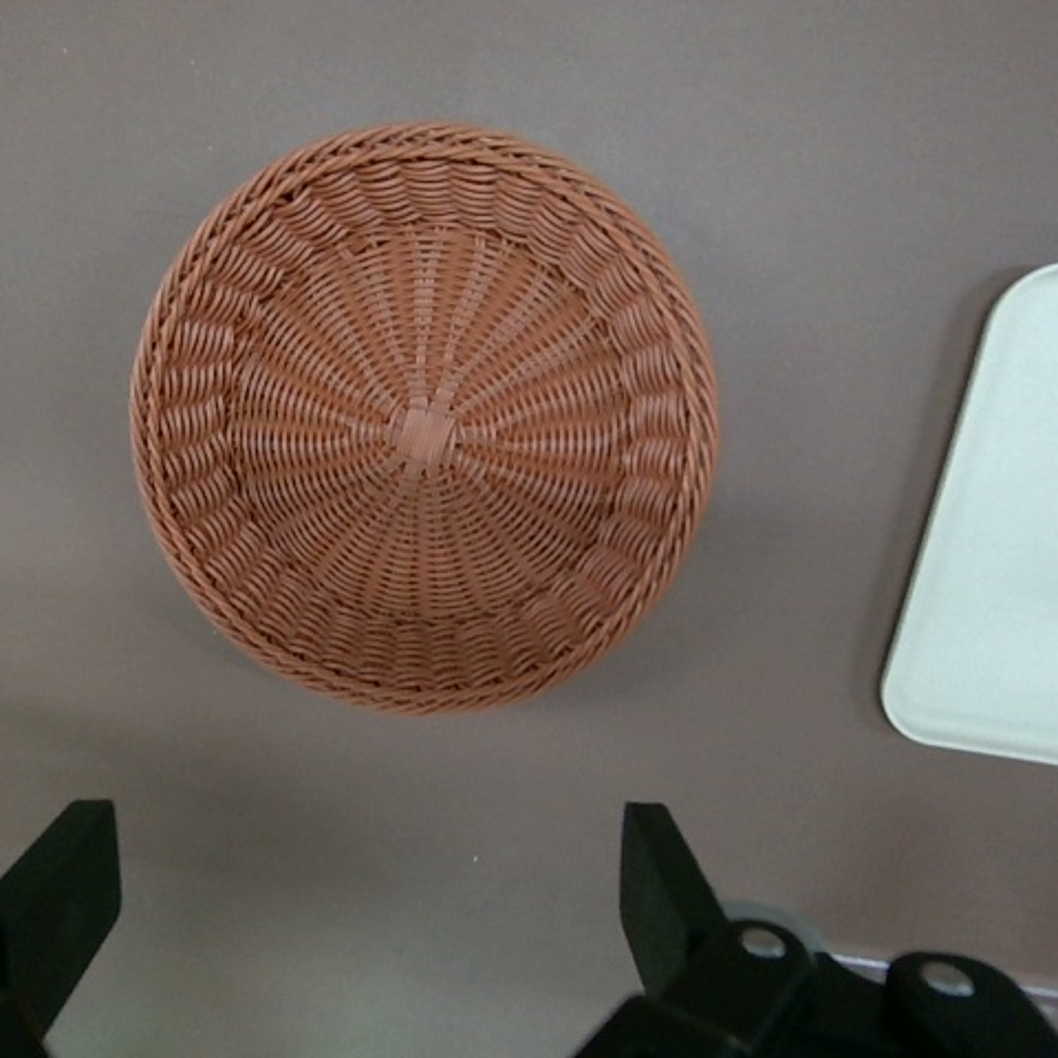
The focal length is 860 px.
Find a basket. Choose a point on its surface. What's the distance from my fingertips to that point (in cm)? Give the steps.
Where the fingertips would meet: at (376, 814), depth: about 16.3 cm
Basket: at (426, 397), depth: about 46.5 cm
Forward = object depth - fingertip depth = 46.5 - 16.3 = 30.2 cm
Right of the fingertips: about 0.5 cm
Down from the fingertips: about -13.0 cm
Straight-line distance = sqrt(forward^2 + right^2 + down^2) = sqrt(30.2^2 + 0.5^2 + (-13.0)^2) = 32.9 cm
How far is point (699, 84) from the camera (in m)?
0.43
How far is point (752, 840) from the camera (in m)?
0.52
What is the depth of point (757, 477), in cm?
47.0
